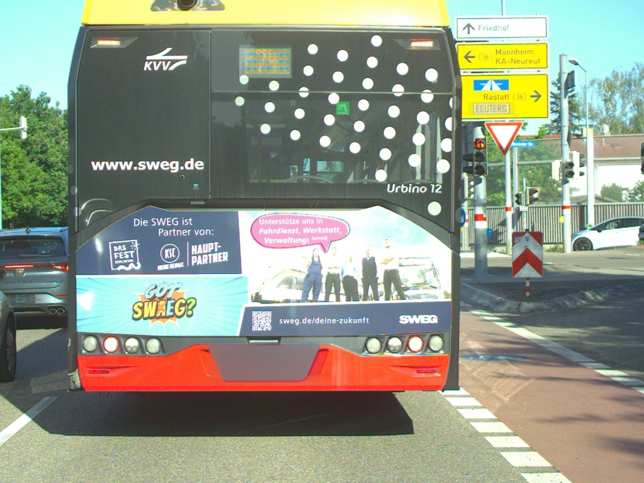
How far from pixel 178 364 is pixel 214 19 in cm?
219

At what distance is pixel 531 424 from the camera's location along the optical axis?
1066 centimetres

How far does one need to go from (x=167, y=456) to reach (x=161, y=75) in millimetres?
2436

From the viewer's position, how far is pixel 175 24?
29.8 ft

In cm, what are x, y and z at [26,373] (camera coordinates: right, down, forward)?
(-280, 124, 1344)

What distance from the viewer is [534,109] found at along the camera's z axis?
3072 cm

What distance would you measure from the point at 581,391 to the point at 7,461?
562 centimetres

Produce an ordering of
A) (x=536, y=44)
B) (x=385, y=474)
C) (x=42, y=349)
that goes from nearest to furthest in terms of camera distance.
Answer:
(x=385, y=474) → (x=42, y=349) → (x=536, y=44)

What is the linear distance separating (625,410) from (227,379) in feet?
12.9

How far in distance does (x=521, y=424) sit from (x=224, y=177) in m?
3.25

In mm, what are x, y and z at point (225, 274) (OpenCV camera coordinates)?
(-613, 209, 9048)

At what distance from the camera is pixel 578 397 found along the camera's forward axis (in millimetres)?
12298

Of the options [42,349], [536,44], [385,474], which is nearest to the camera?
[385,474]

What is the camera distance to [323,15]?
905 cm

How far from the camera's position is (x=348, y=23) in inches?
356

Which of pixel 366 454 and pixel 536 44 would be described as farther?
pixel 536 44

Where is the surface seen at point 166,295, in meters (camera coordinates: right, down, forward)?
(-0.99, 0.34, 9.07)

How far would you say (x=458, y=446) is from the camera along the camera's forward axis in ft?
31.6

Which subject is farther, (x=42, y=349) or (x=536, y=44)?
(x=536, y=44)

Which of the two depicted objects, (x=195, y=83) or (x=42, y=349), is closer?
(x=195, y=83)

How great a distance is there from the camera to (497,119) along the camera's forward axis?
30.7 metres

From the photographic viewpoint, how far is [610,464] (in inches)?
353

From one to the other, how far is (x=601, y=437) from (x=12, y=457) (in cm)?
406
